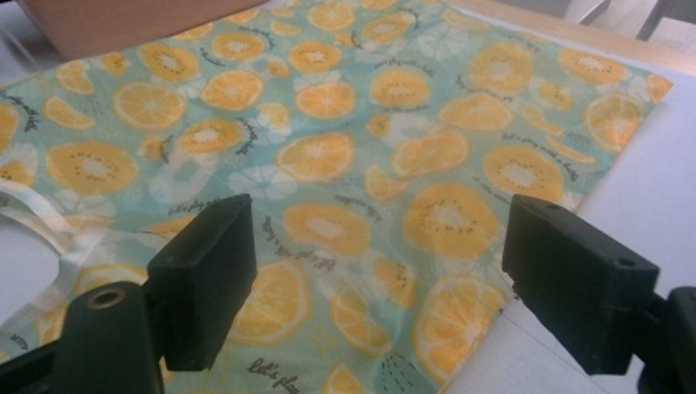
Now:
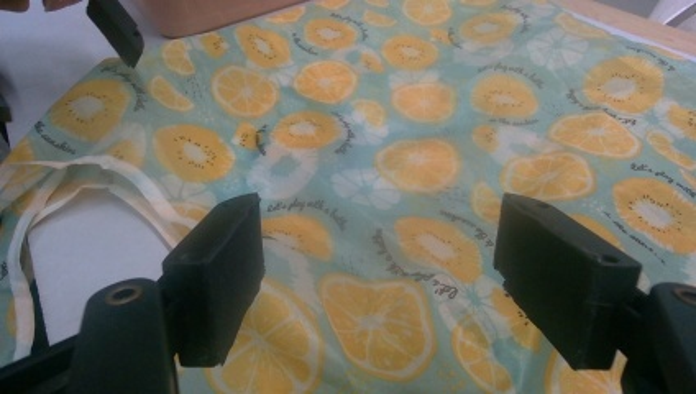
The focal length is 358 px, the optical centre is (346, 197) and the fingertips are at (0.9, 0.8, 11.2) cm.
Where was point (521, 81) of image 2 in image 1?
[414, 72]
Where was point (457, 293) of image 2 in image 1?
[335, 264]
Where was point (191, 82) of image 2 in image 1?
[91, 101]
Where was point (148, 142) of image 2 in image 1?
[40, 160]
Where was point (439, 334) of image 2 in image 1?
[315, 302]
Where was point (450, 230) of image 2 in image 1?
[343, 212]
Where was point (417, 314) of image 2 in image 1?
[294, 287]
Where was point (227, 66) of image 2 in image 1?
[130, 83]
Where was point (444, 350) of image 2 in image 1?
[318, 316]
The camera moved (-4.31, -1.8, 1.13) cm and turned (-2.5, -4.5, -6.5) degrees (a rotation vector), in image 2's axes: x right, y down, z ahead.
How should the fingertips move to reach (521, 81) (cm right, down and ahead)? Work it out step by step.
Match in image 1: (414, 72)
Lens distortion: small
With the camera's turn undone = (414, 72) rotated by (2.5, 4.5, 6.5) degrees = (460, 62)
Shift in x = 460 - 521 = -61 px
Pixels from centre = 460 - 346 = 114 px
Depth = (focal length * move right - pixels from centre * move ahead) / shift = (358 * (-4.31) - 114 * 1.13) / (-61) = (-1542.98 - 128.82) / (-61) = -1671.8 / (-61) = 27.4 cm
Right of the camera ≈ 13.5 cm
Down from the camera ≈ -9.0 cm
From the fingertips = (right, down, depth) - fingertips = (13.5, -9.0, 27.4) - (0.9, 0.8, 11.2) = (12.6, -9.8, 16.2) cm
If I closed now, would that point be between the fingertips? no
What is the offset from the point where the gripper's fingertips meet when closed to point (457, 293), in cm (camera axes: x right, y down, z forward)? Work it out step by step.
Match in image 1: (335, 264)
Lens distortion: small
With the camera's turn undone = (335, 264) rotated by (2.5, 4.5, 6.5) degrees = (356, 248)
Shift in x = 356 - 457 = -101 px
Pixels from centre = 356 - 346 = 10 px
Depth = (focal length * move right - pixels from centre * move ahead) / shift = (358 * (-4.31) - 10 * 1.13) / (-101) = (-1542.98 - 11.3) / (-101) = -1554.28 / (-101) = 15.4 cm
Right of the camera = (x - centre x) * depth / focal length = (457 - 346) * 15.4 / 358 = 4.8 cm
Down from the camera = (y - centre y) * depth / focal length = (293 - 197) * 15.4 / 358 = 4.1 cm
From the fingertips = (right, down, depth) - fingertips = (4.8, 4.1, 15.4) - (0.9, 0.8, 11.2) = (3.9, 3.3, 4.2) cm
If I closed now, would that point be between the fingertips? no
